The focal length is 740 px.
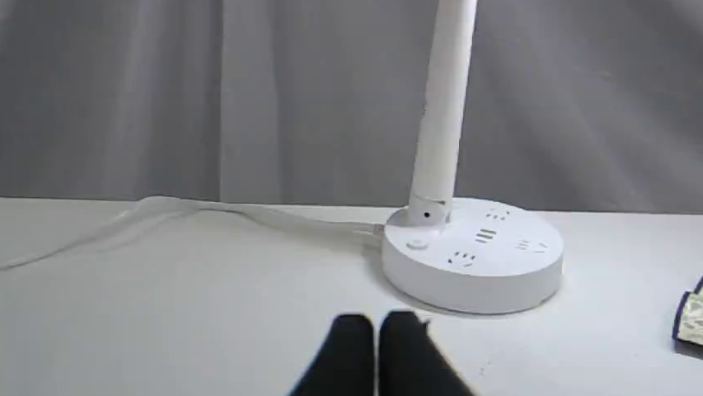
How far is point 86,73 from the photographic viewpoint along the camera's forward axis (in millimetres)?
1382

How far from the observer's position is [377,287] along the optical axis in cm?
57.2

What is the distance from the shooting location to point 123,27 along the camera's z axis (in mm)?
1362

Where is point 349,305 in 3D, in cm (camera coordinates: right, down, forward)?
(-0.1, 7.9, 54.6)

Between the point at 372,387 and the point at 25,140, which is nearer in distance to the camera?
the point at 372,387

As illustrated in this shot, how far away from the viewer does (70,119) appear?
1406 mm

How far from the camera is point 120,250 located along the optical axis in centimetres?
61.5

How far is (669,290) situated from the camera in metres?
0.578

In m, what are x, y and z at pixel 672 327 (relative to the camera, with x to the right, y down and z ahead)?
(0.223, 0.090, 0.516)

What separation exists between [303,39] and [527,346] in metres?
0.975

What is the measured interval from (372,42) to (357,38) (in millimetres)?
30

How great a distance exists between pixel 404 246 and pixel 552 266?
4.38 inches

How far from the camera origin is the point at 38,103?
1404 millimetres

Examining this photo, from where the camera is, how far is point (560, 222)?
690mm

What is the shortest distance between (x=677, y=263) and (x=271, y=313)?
0.341m

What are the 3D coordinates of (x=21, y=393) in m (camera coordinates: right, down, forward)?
(-0.196, 0.116, 0.449)

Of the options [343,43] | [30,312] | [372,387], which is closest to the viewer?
[372,387]

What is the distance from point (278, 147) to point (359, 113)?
16.7 centimetres

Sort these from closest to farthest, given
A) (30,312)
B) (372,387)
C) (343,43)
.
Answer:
1. (372,387)
2. (30,312)
3. (343,43)

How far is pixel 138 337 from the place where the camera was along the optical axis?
1.653 feet

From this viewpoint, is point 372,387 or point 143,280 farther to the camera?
point 143,280

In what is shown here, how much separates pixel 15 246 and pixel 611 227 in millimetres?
519

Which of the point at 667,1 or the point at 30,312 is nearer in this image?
the point at 30,312
